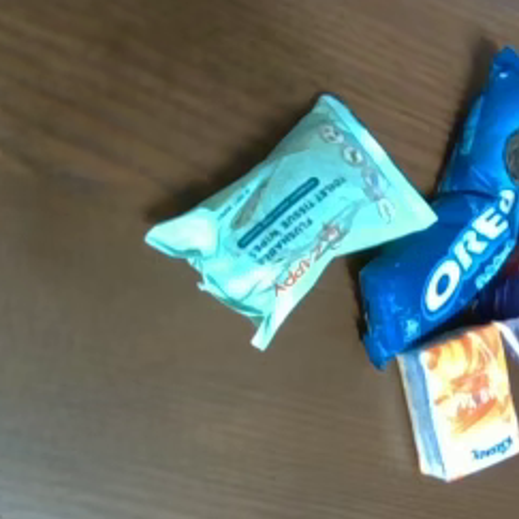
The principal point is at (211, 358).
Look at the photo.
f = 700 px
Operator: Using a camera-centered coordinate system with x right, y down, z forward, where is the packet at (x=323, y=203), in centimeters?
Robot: (5.1, -7.1, 31.9)
